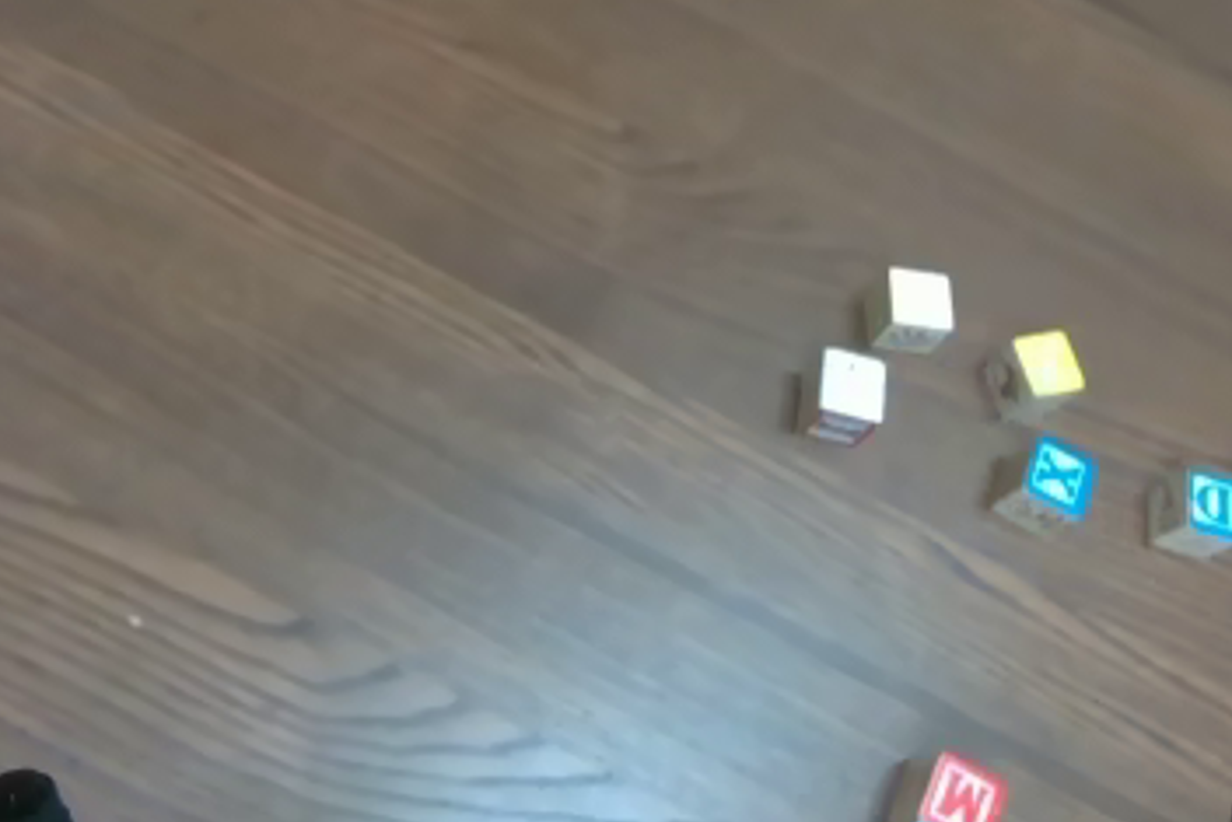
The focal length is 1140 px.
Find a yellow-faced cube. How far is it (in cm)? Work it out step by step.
Position in the image: (1037, 379)
Edges: (991, 395), (1075, 361)
Apparent span = √((1075 − 991)² + (395 − 361)²) = 91 px
True span ≈ 4.1 cm
Distance = focal length × true span / apparent span = 1140 × 4.1 / 91 = 51.4 cm
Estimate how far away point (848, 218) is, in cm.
57.1
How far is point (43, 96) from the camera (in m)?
0.49
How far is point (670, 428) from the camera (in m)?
0.50
